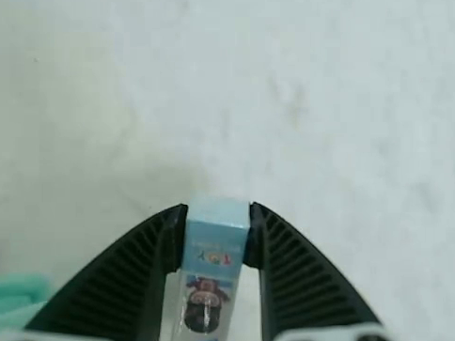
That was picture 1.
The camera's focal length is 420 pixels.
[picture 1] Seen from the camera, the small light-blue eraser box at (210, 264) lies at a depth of 13.0 cm.
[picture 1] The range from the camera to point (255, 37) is 18.1 cm.
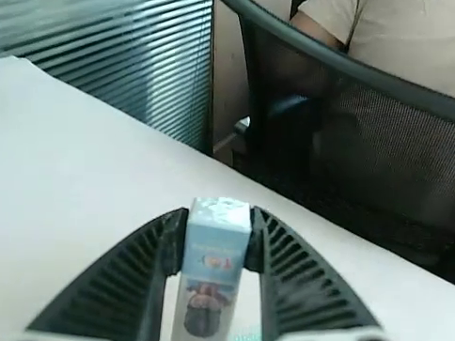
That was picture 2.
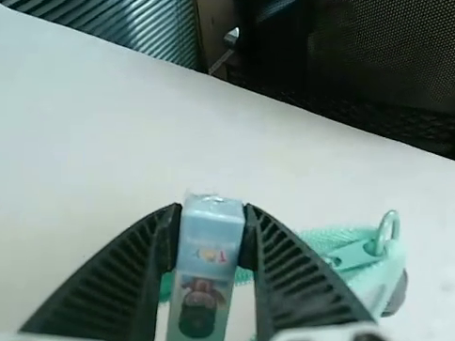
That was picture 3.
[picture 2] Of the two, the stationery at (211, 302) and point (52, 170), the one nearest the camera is the stationery at (211, 302).
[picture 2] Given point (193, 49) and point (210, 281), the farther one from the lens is point (193, 49).
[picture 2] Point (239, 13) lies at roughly 55.1 cm from the camera.
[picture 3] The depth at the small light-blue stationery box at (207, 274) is 13.5 cm.
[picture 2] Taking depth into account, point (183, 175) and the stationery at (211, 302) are 42.3 cm apart.
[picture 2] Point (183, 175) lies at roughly 55.5 cm from the camera.
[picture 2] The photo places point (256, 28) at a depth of 59.1 cm.
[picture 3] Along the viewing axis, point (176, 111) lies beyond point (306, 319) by 41.0 cm.
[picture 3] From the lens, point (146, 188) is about 42.4 cm away.
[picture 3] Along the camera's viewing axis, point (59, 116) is 48.8 cm out.
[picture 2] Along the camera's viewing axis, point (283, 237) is 11.8 cm out.
